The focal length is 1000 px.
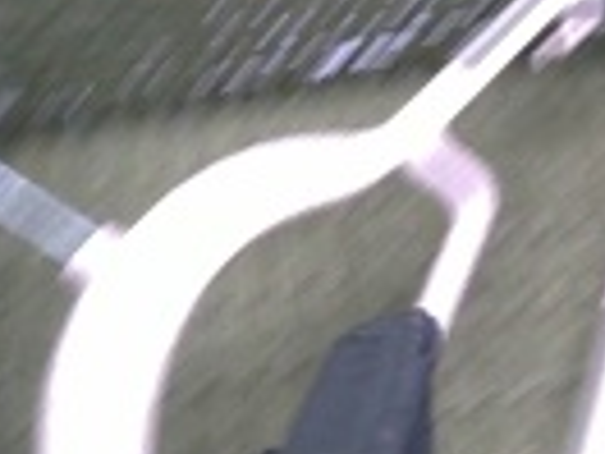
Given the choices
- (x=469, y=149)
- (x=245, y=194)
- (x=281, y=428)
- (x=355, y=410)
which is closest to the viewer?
(x=355, y=410)

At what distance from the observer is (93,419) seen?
0.191m

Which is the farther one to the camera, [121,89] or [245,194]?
[121,89]

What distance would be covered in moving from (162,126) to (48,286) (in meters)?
0.068

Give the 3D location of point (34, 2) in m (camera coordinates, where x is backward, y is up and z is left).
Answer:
(-0.318, 0.064, 0.075)

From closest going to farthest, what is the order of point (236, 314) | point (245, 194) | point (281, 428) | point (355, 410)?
1. point (355, 410)
2. point (245, 194)
3. point (281, 428)
4. point (236, 314)

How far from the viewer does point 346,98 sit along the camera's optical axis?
345 millimetres

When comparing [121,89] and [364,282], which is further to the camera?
[121,89]

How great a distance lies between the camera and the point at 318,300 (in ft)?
0.965

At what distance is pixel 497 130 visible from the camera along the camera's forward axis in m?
0.329

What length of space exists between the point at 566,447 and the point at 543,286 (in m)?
0.053

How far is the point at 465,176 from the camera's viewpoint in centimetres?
31.6

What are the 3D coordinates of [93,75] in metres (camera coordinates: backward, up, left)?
(-0.338, 0.046, 0.063)

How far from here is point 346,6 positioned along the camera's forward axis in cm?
33.1

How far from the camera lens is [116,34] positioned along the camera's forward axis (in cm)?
32.8

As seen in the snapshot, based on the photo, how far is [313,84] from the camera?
350 millimetres

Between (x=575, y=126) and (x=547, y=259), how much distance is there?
5.8cm

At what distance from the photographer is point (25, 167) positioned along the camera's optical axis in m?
0.340

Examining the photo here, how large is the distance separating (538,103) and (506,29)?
0.056m

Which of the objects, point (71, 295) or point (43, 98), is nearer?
point (71, 295)

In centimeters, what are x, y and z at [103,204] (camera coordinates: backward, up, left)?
(-32.6, 0.6, 5.9)

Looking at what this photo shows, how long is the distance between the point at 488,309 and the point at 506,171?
54 mm
